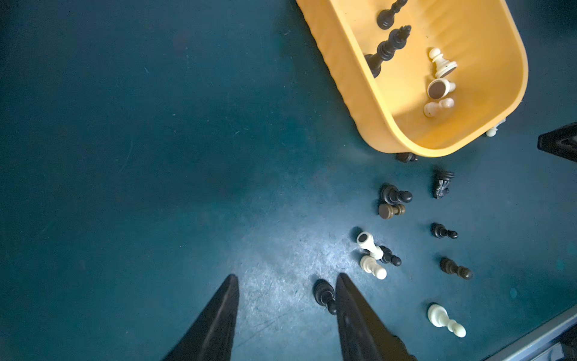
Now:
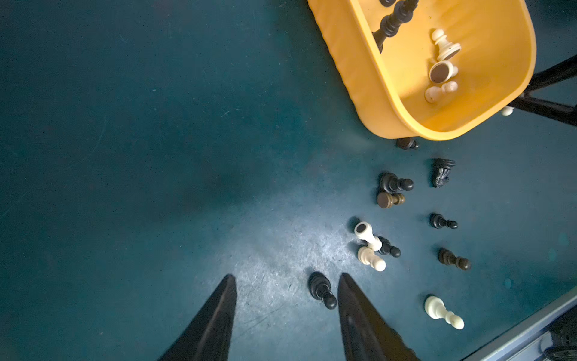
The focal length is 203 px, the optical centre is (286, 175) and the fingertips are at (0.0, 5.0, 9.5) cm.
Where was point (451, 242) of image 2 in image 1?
[453, 251]
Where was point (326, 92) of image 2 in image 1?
[328, 111]
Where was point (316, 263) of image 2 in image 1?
[320, 271]
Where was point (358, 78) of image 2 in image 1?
[356, 98]
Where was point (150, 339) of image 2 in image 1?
[169, 339]
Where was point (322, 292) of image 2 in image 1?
[326, 298]
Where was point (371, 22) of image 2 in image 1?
[368, 46]
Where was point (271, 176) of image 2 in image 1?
[278, 189]
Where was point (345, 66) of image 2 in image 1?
[344, 87]
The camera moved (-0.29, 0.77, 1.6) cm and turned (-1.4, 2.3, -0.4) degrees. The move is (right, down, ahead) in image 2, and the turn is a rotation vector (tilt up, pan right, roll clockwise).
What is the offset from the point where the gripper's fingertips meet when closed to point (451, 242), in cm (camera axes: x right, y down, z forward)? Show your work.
In image 1: (453, 251)
Lens distortion: small
With the camera's turn undone = (453, 251) rotated by (1.4, -2.3, 0.4) degrees = (438, 244)
Parallax in x = 438 - 451 = -13 px
Pixels from centre = 438 - 286 = 152 px
Depth = (focal length × move right - pixels from centre × move ahead) / parallax = (203 × (-0.29) - 152 × 1.6) / (-13) = (-58.87 - 243.2) / (-13) = -302.07 / (-13) = 23.2 cm
Right of the camera ≈ 19.0 cm
Down from the camera ≈ 7.2 cm
From the fingertips = (right, down, depth) - fingertips = (19.0, 7.2, 23.2) - (0.0, 5.0, 9.5) = (19.0, 2.2, 13.7) cm
Between the fingers? no
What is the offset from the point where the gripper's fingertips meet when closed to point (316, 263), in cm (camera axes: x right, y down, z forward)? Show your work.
In image 1: (320, 271)
Lens distortion: small
With the camera's turn undone = (320, 271) rotated by (1.4, -2.3, 0.4) degrees = (311, 265)
Parallax in x = 311 - 316 = -5 px, too small to triangulate
Depth by eye ≈ 19.7 cm
Right of the camera ≈ 2.9 cm
Down from the camera ≈ 8.0 cm
From the fingertips = (right, down, depth) - fingertips = (2.9, 8.0, 19.7) - (0.0, 5.0, 9.5) = (2.9, 3.0, 10.2) cm
Between the fingers? no
